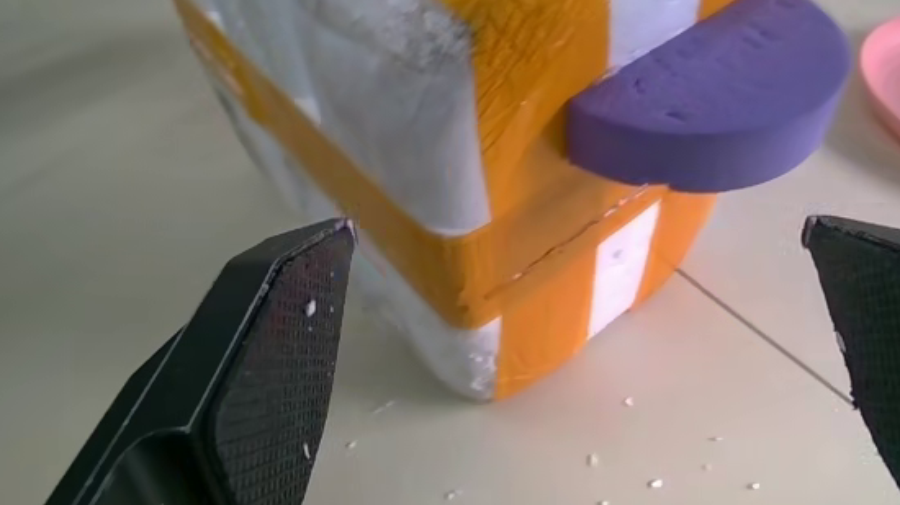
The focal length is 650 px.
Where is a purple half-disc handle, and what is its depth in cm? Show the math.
Pixel: (712, 89)
Opposite edges: (672, 40), (758, 184)
Span in pixels = sqrt((758 - 672)^2 + (184 - 40)^2) = 168 px
Actual span ≈ 4.7 cm
Distance = focal length * actual span / span in pixels = 650 * 4.7 / 168 = 18.2 cm
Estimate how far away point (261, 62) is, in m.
0.233
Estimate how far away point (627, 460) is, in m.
0.276
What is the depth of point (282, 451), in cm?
7.1
